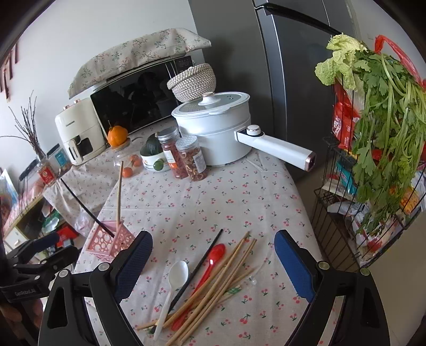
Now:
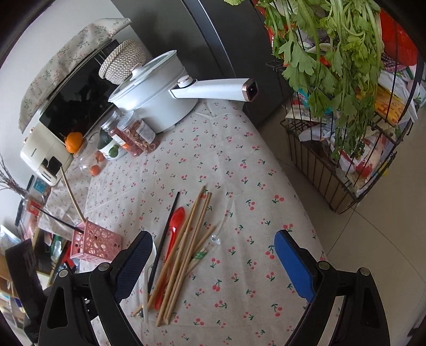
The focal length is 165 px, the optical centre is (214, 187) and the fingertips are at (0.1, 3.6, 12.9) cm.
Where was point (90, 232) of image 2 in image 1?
[120, 236]
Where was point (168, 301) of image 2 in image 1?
[189, 325]
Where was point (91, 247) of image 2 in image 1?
[117, 251]
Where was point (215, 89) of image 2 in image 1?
[281, 149]
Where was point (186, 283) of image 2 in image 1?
[213, 312]
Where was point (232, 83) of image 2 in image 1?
[297, 150]
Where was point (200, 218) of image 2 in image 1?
[242, 259]
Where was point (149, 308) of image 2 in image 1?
[165, 327]
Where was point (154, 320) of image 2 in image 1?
[164, 339]
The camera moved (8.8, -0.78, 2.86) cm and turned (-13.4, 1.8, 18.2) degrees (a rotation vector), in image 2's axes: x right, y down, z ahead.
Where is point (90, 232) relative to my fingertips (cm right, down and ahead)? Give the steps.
Same point in image 1: (120, 236)
Lens distortion: too large to triangulate
Depth by eye ~ 24.2 cm
Right of the camera ~ -23.9 cm
Down from the camera ~ 8.7 cm
Offset = (right, down, depth) - fingertips = (-23.9, 8.7, 24.2) - (0.1, 3.6, 12.9) = (-24.0, 5.1, 11.3) cm
Between the fingers? no
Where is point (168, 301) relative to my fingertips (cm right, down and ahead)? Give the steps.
Same point in image 1: (189, 325)
Lens distortion: too large to triangulate
Depth by eye ~ 20.3 cm
Right of the camera ~ -7.2 cm
Down from the camera ~ 17.7 cm
Offset = (right, down, depth) - fingertips = (-7.2, 17.7, 20.3) - (0.1, 3.6, 12.9) = (-7.3, 14.1, 7.4) cm
Between the fingers? no
